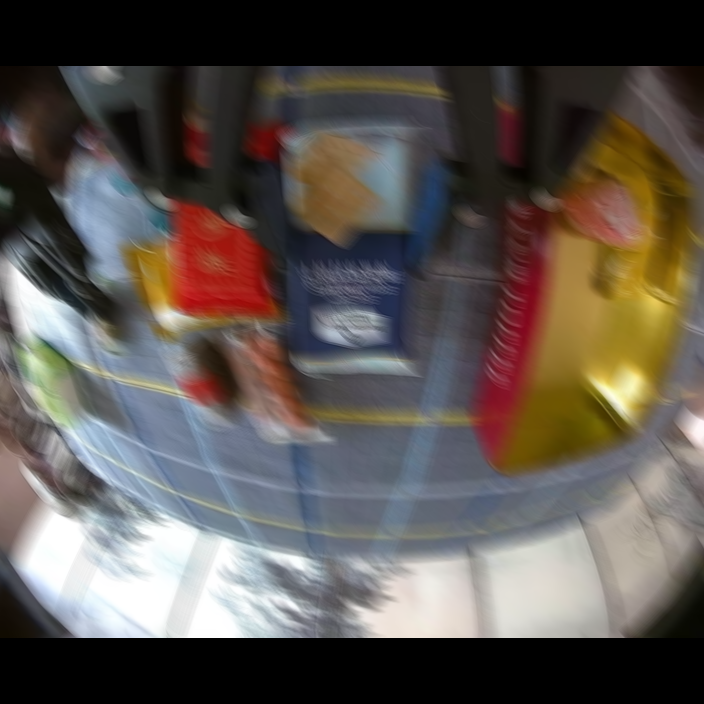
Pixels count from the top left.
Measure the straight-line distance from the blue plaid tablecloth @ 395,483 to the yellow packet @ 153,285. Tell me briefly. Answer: I get 10.3 in.
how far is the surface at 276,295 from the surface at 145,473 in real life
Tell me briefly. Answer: They're about 15.6 in apart.
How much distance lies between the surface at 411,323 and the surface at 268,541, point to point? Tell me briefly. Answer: They're about 16.9 in apart.
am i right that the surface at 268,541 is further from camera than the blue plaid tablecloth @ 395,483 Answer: Yes
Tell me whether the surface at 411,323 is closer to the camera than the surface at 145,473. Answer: Yes
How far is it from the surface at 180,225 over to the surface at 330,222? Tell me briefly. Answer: 3.3 in or so.
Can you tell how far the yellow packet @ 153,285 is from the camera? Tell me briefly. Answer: 5.5 in.
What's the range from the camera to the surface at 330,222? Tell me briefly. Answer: The camera is 4.0 in from the surface at 330,222.
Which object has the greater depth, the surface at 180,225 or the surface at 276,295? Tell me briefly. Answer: The surface at 276,295, I'd say.
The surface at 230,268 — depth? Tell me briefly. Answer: That's 5.1 in.
